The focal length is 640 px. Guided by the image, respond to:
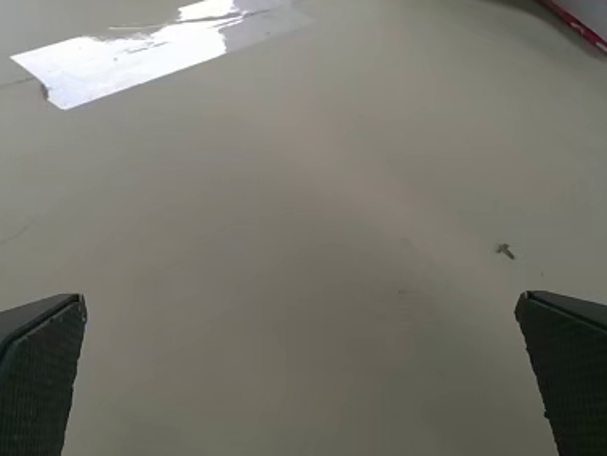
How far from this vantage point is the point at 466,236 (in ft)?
0.738

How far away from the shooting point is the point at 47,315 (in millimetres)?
83

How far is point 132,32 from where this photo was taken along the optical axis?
11.78 inches

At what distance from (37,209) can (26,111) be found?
5.9 centimetres

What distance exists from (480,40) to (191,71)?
173 mm

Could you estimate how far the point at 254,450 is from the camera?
0.142 metres

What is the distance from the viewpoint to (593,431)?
0.082 m

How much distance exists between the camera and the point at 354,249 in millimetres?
210

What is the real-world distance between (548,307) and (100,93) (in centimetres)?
21.0

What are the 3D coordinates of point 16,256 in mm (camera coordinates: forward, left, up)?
(180, 85, -8)

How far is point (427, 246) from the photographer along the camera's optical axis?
21.7 centimetres

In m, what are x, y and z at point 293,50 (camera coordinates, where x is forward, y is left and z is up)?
(0.312, 0.006, 0.085)

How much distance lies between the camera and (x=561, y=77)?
34.9 cm

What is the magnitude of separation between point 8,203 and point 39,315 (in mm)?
132

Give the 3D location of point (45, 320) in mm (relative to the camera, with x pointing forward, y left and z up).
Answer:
(82, 35, -12)

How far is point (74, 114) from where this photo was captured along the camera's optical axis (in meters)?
0.241

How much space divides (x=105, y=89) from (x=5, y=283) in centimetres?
11.3
